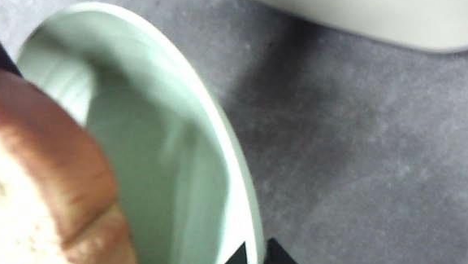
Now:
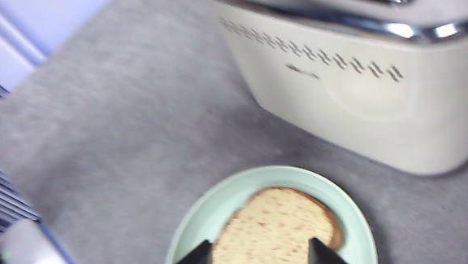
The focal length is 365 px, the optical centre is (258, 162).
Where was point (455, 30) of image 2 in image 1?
out of view
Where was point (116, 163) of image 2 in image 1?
hidden
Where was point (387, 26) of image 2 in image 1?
out of view
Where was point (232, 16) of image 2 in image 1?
out of view
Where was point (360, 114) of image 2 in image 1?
out of view
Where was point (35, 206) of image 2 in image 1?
out of view
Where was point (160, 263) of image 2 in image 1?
hidden
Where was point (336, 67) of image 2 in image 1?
out of view
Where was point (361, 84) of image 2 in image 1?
out of view
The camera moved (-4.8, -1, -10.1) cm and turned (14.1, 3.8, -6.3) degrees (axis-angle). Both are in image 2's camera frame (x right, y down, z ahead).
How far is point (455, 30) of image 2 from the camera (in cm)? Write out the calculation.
In image 1: out of view, so can't triangulate
Estimated depth ≈ 20.7 cm
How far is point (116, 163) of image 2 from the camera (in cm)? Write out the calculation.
In image 1: hidden, so can't triangulate
Estimated depth ≈ 49.6 cm
